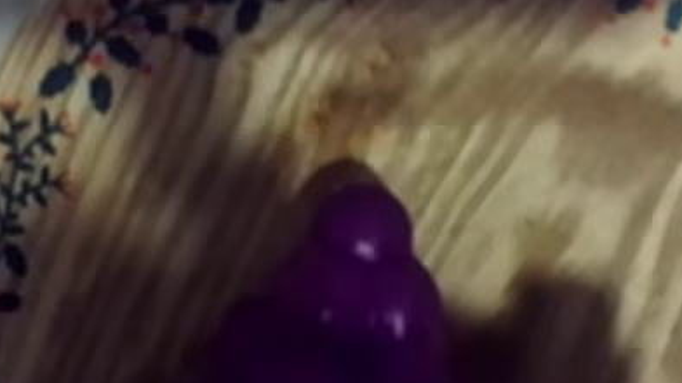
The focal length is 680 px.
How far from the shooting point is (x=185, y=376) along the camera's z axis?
147 millimetres

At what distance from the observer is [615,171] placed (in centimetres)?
14.2

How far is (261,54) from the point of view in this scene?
135 millimetres

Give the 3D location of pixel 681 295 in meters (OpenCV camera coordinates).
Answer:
(0.081, 0.024, 0.145)

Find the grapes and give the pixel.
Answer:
(354, 338)

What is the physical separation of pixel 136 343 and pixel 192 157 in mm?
45

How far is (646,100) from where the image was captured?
138mm

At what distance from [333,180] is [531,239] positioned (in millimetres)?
45

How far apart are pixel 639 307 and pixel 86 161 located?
0.130 meters

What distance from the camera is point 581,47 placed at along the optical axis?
13.7 centimetres

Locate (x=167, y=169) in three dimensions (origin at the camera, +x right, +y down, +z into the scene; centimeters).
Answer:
(-3.6, -0.5, 13.9)

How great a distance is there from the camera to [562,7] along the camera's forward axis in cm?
13.5

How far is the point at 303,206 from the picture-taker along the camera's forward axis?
14.1cm

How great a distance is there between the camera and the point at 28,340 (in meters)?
0.144

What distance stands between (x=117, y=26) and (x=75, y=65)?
0.040 feet
